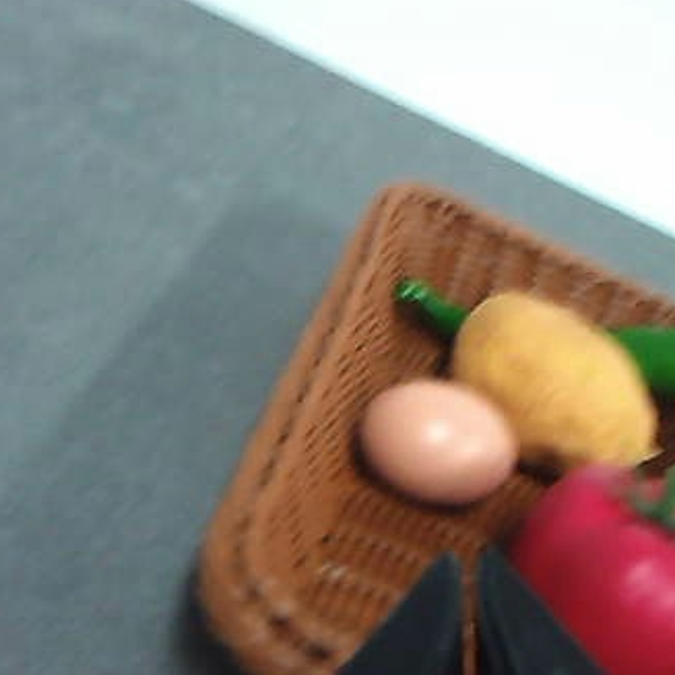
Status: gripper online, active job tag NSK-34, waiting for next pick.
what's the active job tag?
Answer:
NSK-34
Check whether the pale egg @ column 440, row 440 measures more than 0.1 meters from side to side.
Answer:
no
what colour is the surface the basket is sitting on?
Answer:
The surface under the basket is grey.
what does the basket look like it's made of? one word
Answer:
Wicker
What distance is the tomato @ column 643, row 593 from the camera at? Report lengths in m. Just the number.
Answer:
0.270
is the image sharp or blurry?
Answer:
It's rather blurry, with soft edges throughout.
